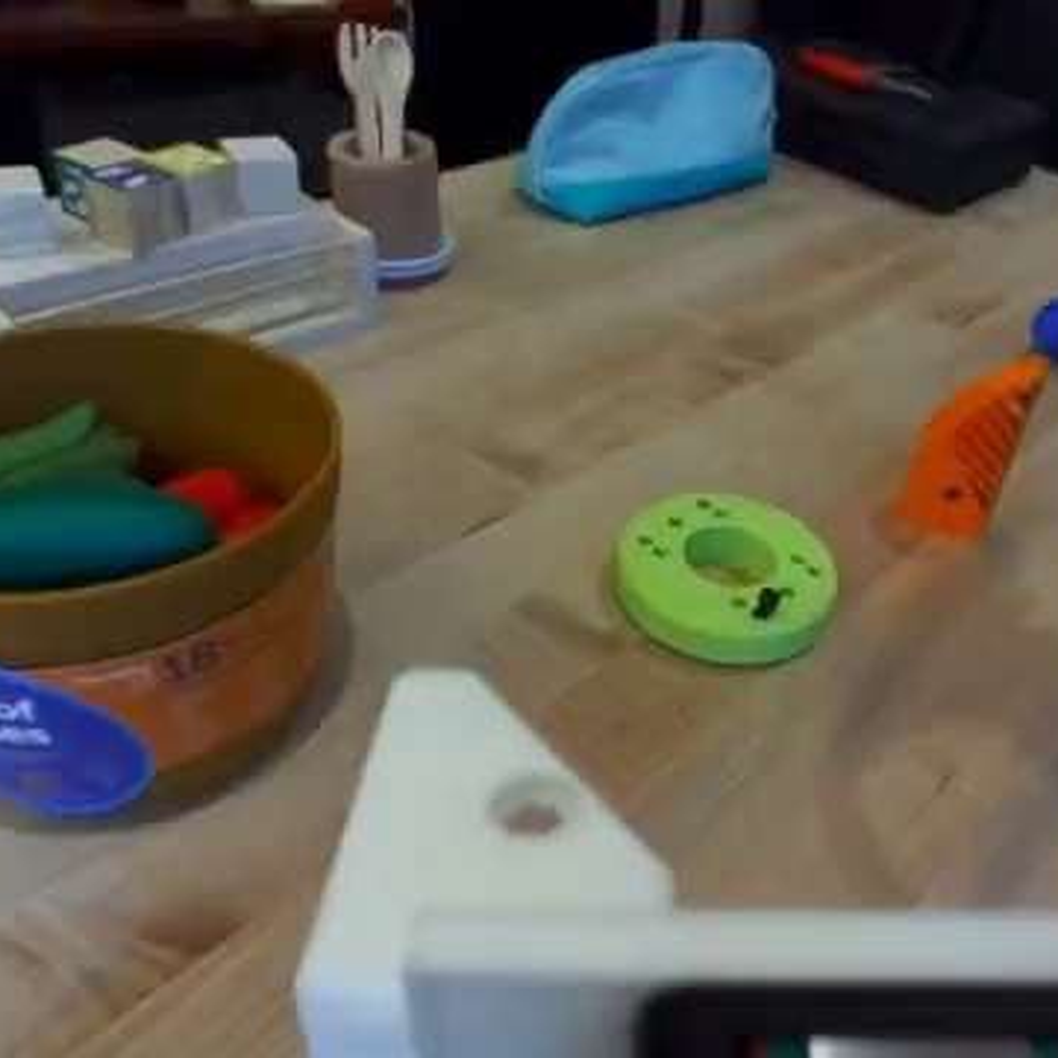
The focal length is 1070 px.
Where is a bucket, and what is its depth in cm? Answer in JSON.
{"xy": [107, 692], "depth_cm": 27.3}
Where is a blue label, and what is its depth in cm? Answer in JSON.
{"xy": [48, 750], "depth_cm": 28.4}
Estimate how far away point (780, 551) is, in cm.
43.1
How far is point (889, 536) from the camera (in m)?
0.486
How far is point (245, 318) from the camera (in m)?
0.526
